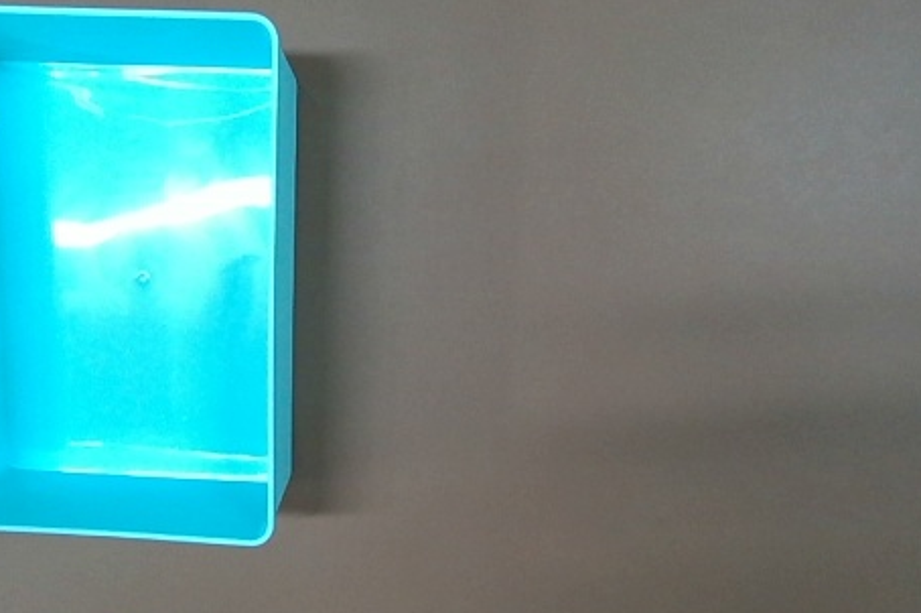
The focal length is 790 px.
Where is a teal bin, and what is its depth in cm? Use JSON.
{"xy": [88, 165], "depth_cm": 56.4}
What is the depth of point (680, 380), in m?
0.579
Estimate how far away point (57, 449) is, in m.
0.602
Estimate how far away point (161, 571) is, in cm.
61.7
